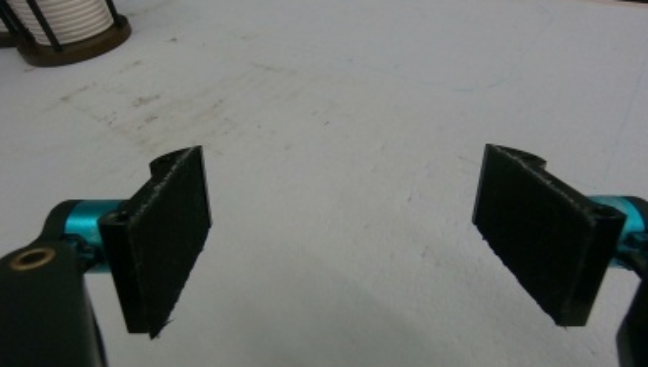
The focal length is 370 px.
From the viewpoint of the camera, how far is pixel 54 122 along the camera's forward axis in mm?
266

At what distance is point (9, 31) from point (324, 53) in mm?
344

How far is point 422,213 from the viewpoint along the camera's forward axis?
0.178 metres

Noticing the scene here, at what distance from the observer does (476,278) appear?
151 mm

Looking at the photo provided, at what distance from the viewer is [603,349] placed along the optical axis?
12.9 centimetres

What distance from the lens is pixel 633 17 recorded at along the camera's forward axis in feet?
1.014

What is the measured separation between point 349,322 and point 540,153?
14.1cm

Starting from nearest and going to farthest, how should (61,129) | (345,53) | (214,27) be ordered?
(61,129), (345,53), (214,27)

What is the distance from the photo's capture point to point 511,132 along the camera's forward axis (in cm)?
21.6

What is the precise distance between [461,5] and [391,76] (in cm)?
15.1

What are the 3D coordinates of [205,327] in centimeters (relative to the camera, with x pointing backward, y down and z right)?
(-14.4, 5.7, -4.7)

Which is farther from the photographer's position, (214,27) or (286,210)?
(214,27)

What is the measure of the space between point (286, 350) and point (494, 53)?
0.264 meters

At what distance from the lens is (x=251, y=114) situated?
25.1 centimetres

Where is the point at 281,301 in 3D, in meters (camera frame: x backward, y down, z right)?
(-0.150, 0.049, -0.017)

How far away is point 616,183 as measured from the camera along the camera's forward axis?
18.2cm

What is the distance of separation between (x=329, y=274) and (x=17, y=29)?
1.383 feet

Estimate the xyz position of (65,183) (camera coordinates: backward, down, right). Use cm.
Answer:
(-21.4, 0.0, -15.5)

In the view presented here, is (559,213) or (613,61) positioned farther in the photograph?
(613,61)

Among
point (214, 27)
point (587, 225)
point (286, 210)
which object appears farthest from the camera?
point (214, 27)

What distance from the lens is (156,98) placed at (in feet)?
0.911

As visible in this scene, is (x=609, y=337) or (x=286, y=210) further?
(x=286, y=210)

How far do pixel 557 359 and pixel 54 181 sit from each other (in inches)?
10.50
